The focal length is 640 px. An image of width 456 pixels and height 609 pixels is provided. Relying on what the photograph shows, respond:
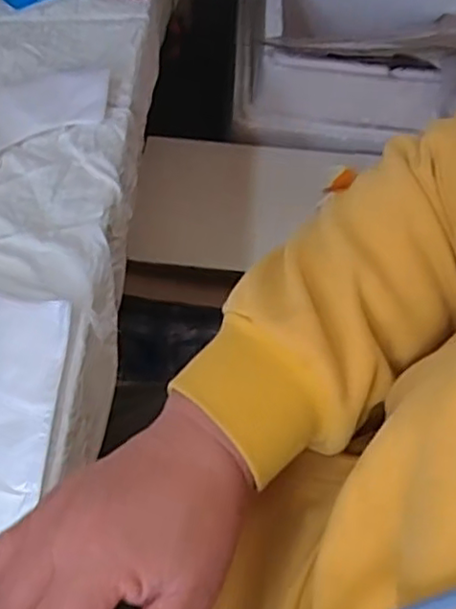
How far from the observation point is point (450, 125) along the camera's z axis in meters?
0.337

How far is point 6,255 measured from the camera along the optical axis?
462 millimetres

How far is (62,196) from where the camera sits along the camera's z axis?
0.492 metres

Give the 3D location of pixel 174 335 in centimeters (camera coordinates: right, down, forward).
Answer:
(-6.4, 3.5, 75.4)

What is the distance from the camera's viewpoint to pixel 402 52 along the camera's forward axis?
808mm

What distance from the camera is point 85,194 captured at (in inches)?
19.40

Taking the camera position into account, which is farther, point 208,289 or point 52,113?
point 208,289

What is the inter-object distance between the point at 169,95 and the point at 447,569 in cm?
113.0

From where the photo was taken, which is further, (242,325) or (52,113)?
(52,113)

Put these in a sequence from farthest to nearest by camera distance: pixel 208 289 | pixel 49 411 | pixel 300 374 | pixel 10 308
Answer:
pixel 208 289
pixel 10 308
pixel 49 411
pixel 300 374

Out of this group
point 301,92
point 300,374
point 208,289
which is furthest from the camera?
point 301,92

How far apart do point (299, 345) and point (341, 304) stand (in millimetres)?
30

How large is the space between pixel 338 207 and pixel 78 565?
0.212m

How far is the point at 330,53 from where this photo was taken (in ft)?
2.608

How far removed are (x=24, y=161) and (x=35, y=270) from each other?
0.381 ft

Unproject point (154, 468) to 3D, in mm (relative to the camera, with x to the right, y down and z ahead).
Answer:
(-35, 76, 299)

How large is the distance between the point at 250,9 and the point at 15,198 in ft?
2.147

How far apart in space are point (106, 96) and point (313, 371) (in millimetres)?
358

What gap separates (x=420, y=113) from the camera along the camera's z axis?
2.819 feet

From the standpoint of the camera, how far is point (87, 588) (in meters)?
0.262

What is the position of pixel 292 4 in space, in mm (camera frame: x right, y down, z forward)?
(98, -461, 972)

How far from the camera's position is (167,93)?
1.208 metres
